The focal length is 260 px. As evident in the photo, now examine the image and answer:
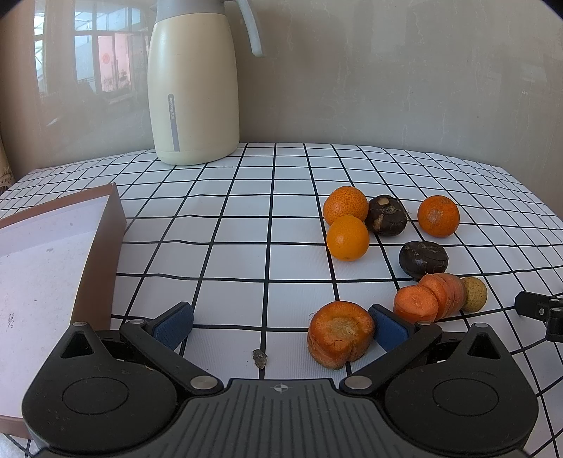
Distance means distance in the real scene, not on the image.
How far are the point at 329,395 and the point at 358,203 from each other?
174 millimetres

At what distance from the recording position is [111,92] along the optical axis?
14.14 inches

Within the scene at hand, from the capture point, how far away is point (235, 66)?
1.023ft

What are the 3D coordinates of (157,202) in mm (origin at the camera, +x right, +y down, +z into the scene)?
(-137, -44, 268)

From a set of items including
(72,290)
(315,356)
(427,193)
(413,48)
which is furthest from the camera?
(413,48)

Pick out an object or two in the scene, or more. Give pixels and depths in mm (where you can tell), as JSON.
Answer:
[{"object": "small dark scrap", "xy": [259, 358], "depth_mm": 134}, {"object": "cream thermos jug", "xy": [193, 92], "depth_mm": 282}, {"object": "tan ball-like fruit", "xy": [475, 294], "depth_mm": 141}, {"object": "carrot stub", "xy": [340, 333], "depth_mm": 124}, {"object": "open brown cardboard box", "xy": [53, 268]}]

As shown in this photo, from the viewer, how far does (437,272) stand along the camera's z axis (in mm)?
163

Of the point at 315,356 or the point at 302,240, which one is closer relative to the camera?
the point at 315,356

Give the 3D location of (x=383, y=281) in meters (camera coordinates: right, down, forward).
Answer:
(0.075, 0.029, 0.181)

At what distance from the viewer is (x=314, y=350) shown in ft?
0.416

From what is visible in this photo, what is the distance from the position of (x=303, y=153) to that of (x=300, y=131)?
0.072 metres

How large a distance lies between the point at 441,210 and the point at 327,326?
0.162m

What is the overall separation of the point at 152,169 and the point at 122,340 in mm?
328

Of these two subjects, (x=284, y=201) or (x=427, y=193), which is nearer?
(x=284, y=201)

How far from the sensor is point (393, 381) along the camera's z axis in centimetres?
5.7

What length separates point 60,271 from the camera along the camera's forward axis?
17.3 cm

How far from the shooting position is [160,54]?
0.249 m

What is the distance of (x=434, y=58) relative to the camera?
32.3 cm
